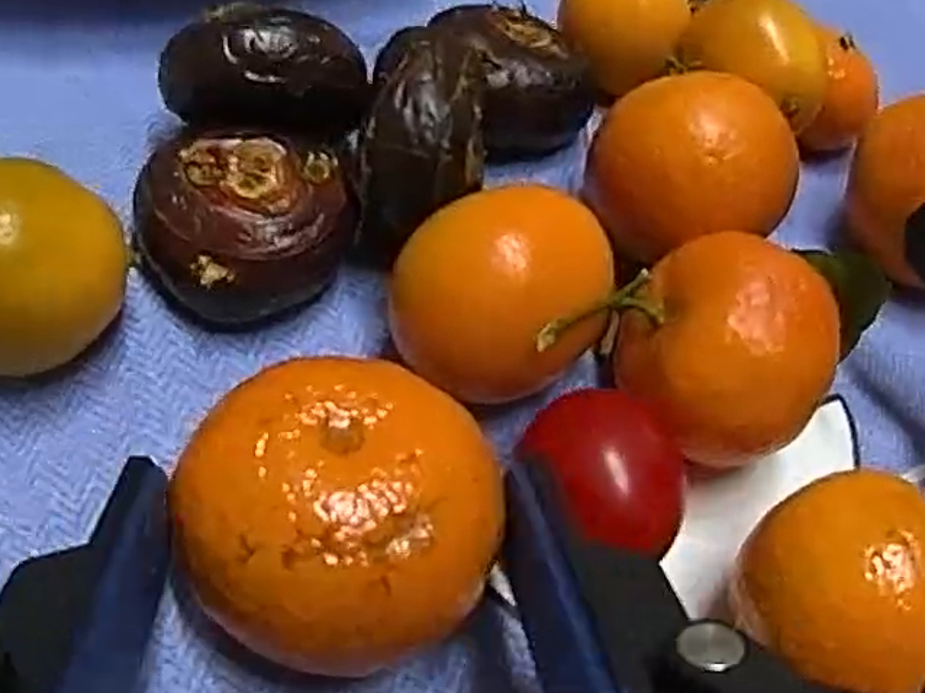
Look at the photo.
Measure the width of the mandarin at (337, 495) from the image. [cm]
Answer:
4.3
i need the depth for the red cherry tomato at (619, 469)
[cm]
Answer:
12.3
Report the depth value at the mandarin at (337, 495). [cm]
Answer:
10.6
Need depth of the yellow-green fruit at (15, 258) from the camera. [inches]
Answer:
5.1
